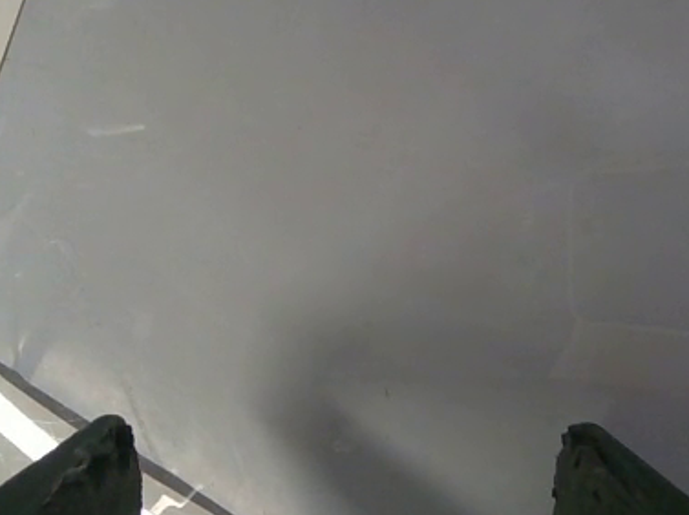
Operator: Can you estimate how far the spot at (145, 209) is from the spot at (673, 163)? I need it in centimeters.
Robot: 8.3
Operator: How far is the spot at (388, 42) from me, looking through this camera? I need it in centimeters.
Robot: 10.7
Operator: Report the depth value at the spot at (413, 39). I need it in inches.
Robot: 4.2
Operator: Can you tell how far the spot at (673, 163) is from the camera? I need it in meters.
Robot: 0.094
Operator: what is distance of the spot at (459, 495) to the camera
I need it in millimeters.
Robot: 104
